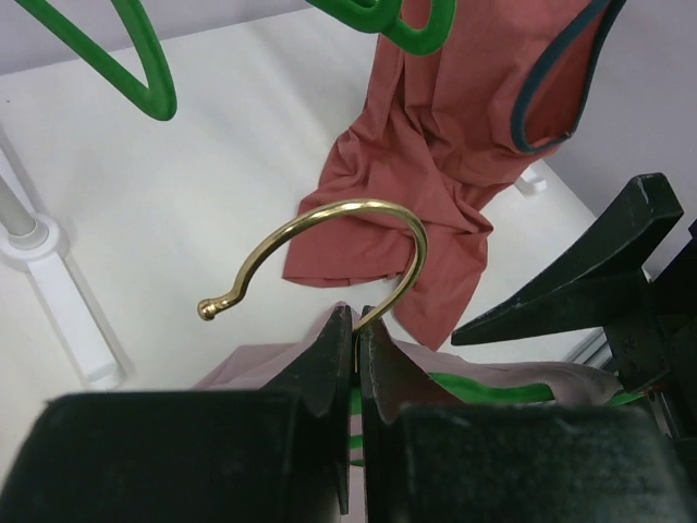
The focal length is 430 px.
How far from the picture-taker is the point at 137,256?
1.582ft

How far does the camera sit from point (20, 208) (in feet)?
1.311

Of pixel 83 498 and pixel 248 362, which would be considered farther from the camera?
pixel 248 362

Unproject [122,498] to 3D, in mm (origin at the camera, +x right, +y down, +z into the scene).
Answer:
(-16, 17, 29)

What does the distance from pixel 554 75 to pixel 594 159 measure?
1.007 ft

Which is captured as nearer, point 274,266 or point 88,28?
point 274,266

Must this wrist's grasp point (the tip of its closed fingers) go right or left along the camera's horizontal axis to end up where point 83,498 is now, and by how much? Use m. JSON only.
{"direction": "left", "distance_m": 0.020}

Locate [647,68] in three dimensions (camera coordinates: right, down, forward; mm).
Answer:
(401, -265, 575)

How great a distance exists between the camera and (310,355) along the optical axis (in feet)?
0.321

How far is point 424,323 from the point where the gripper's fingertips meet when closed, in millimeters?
385

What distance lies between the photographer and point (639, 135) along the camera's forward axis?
0.618 meters

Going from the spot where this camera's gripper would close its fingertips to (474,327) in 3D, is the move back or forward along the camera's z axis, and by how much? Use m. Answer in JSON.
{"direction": "forward", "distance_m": 0.067}

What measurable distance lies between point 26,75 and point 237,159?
0.972 feet

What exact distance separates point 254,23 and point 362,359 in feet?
2.474

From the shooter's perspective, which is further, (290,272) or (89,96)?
(89,96)

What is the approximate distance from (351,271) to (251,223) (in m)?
0.139

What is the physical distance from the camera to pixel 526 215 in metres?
0.649

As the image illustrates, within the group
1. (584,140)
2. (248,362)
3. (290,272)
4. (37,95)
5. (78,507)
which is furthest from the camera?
(584,140)

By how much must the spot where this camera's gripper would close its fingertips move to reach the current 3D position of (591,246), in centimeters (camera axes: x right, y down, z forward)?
(9.9, -2.6, 2.8)

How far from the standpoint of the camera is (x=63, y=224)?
0.479m

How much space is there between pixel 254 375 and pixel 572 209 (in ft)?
1.804

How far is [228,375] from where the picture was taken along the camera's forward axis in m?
0.444

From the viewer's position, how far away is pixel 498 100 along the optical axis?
0.459 meters

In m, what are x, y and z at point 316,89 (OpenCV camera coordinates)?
(-0.059, -0.270, 0.665)

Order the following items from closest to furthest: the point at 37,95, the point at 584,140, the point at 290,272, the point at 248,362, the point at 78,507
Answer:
the point at 78,507, the point at 248,362, the point at 290,272, the point at 37,95, the point at 584,140

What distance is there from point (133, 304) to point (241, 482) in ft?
1.598

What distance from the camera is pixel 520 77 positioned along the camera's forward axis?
43.1 centimetres
